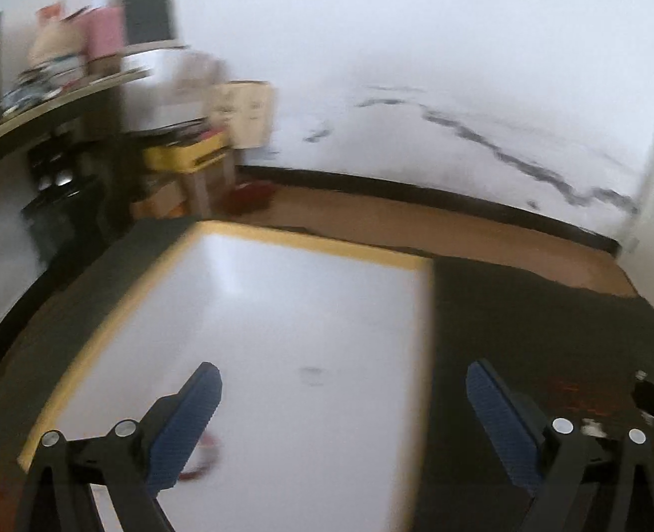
Prompt: Along the camera's viewing axis, how much farther is the spot at pixel <421, 128> than the spot at pixel <245, 321>? (Unit: meters)
Response: 1.000

Prompt: Need the farther of the spot at pixel <402, 16> and the spot at pixel <376, 189> from the camera.
Response: spot at pixel <376, 189>

Prompt: Which sits in front relative to the camera, the spot at pixel <341, 137> or the spot at pixel <509, 357>?
Response: spot at pixel <509, 357>

Prompt: Are the camera and the spot at pixel <303, 294> less than 0.6 meters apart?
Response: yep

